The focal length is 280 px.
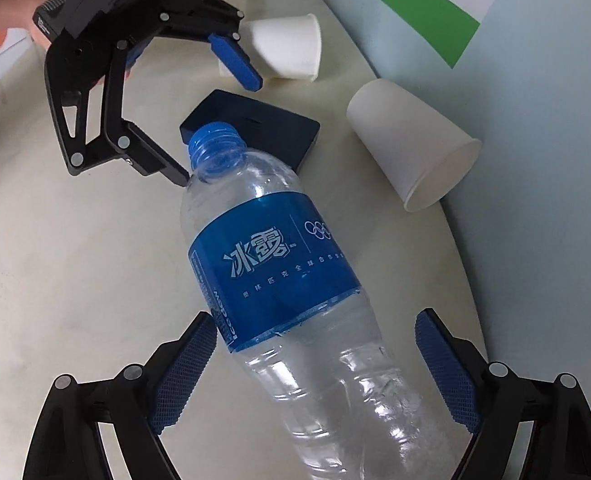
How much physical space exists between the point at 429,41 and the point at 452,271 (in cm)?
20.4

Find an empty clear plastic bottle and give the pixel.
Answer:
[295,308]

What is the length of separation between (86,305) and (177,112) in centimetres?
16.1

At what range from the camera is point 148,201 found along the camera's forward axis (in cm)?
16.0

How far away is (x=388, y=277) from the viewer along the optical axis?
0.529 feet

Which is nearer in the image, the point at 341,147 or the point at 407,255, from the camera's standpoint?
the point at 407,255

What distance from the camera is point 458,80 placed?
0.167 meters

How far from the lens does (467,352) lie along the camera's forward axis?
73 mm

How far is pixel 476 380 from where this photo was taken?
61mm

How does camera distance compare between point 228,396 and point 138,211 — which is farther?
point 138,211

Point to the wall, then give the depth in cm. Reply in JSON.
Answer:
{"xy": [547, 165], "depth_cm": 10.9}

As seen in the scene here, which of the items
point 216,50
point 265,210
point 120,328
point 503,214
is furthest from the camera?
point 216,50

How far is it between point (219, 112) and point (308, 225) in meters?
0.122

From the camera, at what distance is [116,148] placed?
11.4 cm

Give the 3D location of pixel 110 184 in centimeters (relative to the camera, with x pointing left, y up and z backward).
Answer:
(13.0, 3.8, -16.1)

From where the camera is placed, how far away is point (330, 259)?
0.337 feet

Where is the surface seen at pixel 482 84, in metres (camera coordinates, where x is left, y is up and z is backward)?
(-0.133, 0.115, -0.145)

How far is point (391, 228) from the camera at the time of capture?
0.176 m

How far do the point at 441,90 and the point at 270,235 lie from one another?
0.202 meters
